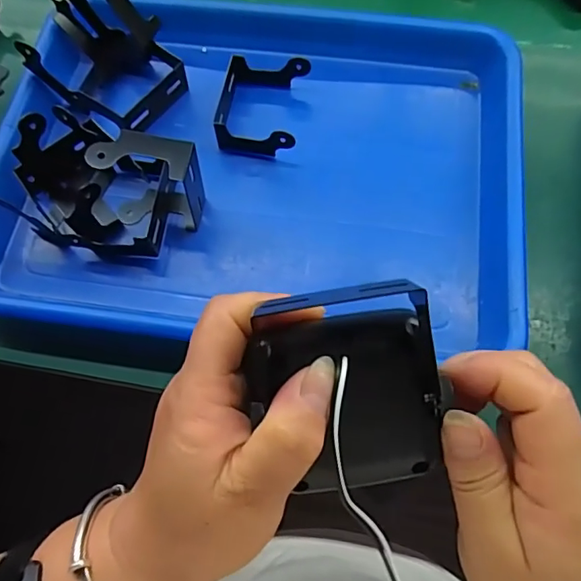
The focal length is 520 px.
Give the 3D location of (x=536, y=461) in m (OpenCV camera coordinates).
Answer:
(0.085, 0.059, 0.180)

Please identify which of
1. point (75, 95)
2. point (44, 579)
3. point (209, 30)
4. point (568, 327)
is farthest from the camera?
point (209, 30)

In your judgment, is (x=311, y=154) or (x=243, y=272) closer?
(x=243, y=272)

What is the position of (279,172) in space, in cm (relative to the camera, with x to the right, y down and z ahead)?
(-0.8, -7.9, 34.3)

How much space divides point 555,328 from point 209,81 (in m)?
0.287

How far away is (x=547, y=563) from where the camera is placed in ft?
0.581

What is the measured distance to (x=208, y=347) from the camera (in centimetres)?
18.7

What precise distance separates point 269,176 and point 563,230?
0.629 feet

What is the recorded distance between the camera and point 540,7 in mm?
418

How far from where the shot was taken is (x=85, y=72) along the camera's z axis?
378mm

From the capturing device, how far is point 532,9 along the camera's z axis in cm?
41.8

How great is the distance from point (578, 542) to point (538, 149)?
0.886 feet

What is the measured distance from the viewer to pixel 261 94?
1.193 feet

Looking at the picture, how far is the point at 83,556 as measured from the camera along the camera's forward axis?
0.199 m

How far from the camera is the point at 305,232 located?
0.325 m

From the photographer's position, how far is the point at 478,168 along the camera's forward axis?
34.0cm

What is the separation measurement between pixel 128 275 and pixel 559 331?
261mm

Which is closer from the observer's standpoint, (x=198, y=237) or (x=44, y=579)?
(x=44, y=579)

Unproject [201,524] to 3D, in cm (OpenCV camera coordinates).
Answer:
(-3.1, 8.0, 17.7)

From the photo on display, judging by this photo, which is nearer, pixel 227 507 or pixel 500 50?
pixel 227 507

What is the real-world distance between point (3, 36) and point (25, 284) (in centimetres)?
21.8

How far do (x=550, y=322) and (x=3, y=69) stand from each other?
16.60 inches

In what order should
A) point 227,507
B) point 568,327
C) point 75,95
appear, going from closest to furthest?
1. point 227,507
2. point 568,327
3. point 75,95
